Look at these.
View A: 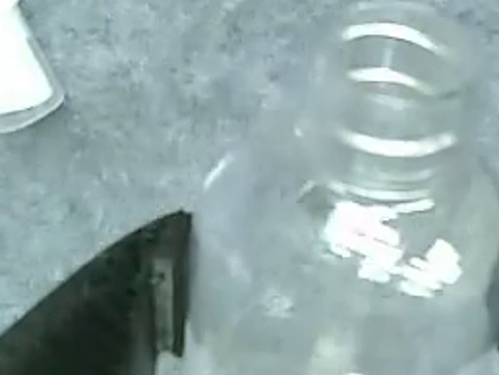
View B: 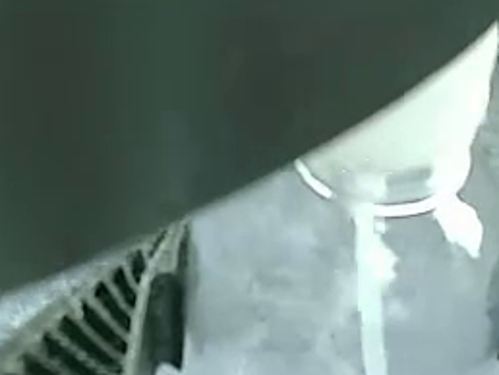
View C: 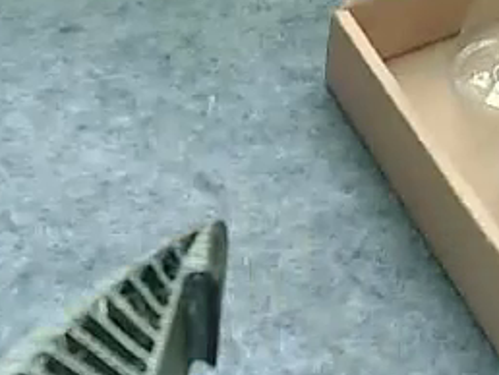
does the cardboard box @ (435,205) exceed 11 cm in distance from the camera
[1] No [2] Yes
[2] Yes
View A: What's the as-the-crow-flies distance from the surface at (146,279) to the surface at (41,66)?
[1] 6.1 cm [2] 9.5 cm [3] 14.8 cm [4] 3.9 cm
[2] 9.5 cm
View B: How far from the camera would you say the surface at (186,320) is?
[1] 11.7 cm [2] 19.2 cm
[1] 11.7 cm
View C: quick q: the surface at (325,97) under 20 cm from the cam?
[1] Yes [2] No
[2] No
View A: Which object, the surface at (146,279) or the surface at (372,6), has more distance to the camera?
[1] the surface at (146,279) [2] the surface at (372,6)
[2] the surface at (372,6)
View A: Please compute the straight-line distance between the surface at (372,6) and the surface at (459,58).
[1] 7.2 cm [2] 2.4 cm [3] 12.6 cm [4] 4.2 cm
[2] 2.4 cm
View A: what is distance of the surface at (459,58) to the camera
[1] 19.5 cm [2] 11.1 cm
[1] 19.5 cm
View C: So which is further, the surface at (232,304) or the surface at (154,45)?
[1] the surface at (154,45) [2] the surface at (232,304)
[1] the surface at (154,45)
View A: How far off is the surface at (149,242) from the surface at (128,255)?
0.5 cm
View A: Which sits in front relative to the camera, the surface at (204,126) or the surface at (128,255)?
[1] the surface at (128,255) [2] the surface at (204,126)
[1] the surface at (128,255)
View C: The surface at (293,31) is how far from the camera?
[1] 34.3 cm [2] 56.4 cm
[1] 34.3 cm
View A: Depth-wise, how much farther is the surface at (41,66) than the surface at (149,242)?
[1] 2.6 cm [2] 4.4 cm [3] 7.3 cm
[3] 7.3 cm
